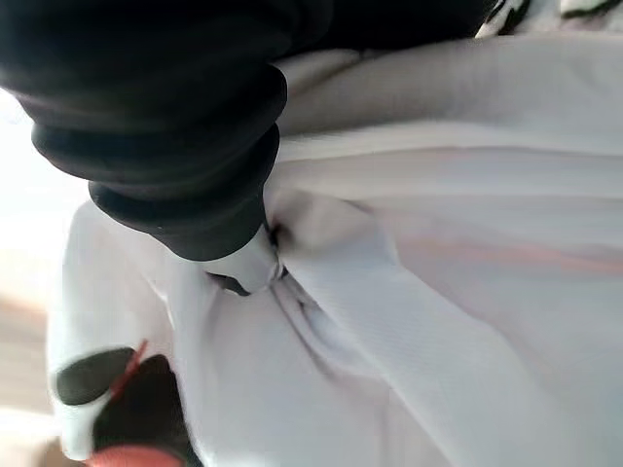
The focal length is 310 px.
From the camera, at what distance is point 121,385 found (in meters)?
0.122

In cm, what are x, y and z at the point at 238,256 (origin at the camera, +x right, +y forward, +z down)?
(-1.6, 8.2, 0.2)

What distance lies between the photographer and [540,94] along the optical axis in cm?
7.5

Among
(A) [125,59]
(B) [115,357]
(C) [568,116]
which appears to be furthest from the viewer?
(B) [115,357]

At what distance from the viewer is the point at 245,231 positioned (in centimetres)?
7.4

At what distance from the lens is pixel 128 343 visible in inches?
4.81

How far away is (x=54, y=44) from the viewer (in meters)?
0.036

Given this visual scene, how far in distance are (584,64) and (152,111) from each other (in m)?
0.098

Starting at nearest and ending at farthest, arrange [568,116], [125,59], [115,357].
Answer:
1. [125,59]
2. [568,116]
3. [115,357]

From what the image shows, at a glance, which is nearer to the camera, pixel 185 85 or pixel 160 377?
pixel 185 85

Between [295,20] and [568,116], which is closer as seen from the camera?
[295,20]

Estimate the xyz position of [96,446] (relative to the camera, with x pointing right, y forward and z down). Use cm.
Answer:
(-7.9, 11.9, 7.7)

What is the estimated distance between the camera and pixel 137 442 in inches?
4.67

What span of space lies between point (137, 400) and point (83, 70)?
0.123 metres

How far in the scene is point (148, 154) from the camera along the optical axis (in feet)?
0.168

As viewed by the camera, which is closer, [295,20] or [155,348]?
[295,20]

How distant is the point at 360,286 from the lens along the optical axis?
0.082 meters

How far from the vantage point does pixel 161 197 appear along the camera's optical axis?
6.3cm

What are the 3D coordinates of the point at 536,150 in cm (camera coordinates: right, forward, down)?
(6.1, 7.8, -2.6)

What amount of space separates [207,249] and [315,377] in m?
0.052

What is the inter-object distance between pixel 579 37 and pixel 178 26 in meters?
0.093

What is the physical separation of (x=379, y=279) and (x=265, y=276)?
3.2cm
